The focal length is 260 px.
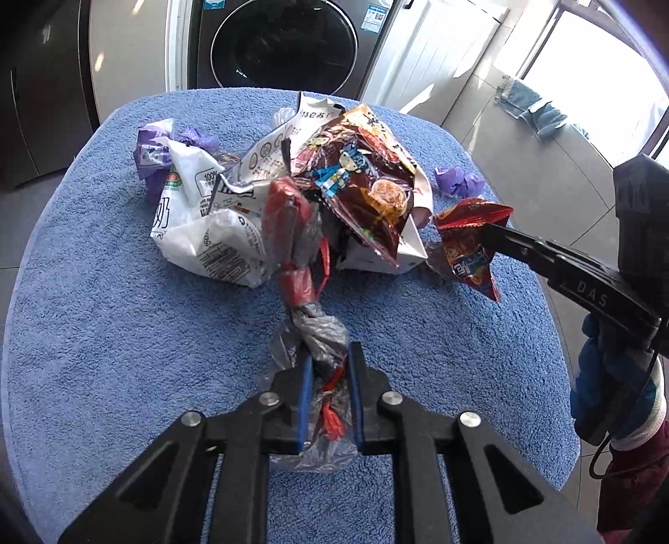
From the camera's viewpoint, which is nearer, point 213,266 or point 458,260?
point 213,266

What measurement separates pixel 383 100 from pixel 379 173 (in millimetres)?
952

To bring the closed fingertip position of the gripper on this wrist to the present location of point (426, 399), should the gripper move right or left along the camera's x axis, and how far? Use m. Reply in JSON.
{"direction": "right", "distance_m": 0.064}

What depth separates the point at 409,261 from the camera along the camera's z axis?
0.166 metres

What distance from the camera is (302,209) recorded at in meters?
0.096

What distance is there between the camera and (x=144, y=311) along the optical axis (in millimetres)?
132

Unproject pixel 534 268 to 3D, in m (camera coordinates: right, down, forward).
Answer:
(0.129, -0.009, 0.126)

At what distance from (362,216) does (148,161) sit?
0.155 meters

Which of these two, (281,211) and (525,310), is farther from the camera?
(525,310)

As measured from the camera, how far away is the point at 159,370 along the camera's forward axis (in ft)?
0.391

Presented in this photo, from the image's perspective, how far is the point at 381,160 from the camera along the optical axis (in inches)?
5.57

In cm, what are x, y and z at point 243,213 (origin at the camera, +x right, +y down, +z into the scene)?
(-4.9, -3.9, 13.7)

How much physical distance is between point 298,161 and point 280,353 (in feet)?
0.332

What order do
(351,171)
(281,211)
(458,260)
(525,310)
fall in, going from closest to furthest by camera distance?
(281,211)
(351,171)
(458,260)
(525,310)

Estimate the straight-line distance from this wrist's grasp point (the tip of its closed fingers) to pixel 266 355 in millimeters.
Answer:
40

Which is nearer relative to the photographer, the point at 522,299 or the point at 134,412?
the point at 134,412

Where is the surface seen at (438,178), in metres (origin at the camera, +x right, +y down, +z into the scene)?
(0.120, -0.115, 0.251)

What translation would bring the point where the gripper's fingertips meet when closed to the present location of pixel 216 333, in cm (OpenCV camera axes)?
(-6.7, -0.5, 0.9)

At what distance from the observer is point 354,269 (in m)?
0.186

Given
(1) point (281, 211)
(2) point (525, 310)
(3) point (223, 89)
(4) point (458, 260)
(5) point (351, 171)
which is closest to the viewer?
(1) point (281, 211)

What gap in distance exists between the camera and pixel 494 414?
0.156 m

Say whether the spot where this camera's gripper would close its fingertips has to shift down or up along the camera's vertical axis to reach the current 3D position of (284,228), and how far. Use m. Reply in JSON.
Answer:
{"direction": "up", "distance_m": 0.056}

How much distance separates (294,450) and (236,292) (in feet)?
0.370

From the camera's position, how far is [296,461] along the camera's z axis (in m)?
0.097

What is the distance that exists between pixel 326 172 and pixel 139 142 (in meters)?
0.146

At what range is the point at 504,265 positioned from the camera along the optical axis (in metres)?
0.241

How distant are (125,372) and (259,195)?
134 mm
